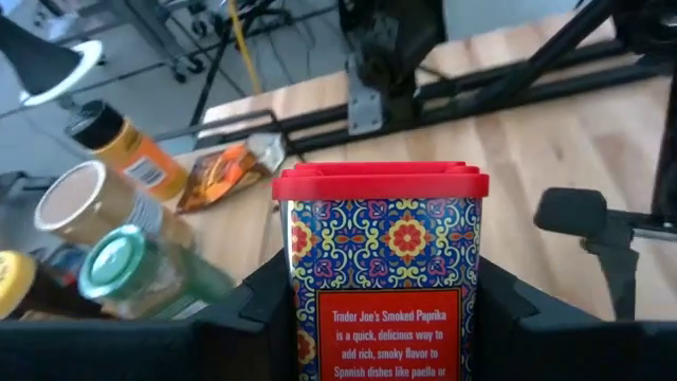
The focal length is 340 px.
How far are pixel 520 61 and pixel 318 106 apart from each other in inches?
12.28

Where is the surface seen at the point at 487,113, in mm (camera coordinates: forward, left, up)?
(482, -206, 114)

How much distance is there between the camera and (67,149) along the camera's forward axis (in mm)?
2368

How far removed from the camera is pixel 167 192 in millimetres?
367

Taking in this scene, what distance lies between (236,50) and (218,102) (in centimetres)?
54.3

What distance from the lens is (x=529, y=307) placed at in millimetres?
62

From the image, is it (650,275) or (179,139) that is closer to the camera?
(650,275)

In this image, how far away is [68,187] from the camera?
243 mm

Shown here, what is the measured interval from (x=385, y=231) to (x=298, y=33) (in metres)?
2.438

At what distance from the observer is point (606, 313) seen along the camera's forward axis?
1.031ft

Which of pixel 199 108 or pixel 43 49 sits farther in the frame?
pixel 199 108

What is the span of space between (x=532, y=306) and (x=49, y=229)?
0.939 feet

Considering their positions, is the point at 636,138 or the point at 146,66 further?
the point at 146,66

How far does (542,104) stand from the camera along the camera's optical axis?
46.1 centimetres

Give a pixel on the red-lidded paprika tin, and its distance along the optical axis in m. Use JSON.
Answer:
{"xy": [381, 270], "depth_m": 0.070}

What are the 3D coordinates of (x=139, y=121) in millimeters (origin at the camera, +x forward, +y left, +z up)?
(2310, 1371, 498)

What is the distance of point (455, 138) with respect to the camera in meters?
0.477

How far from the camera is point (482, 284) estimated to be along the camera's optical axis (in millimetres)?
72
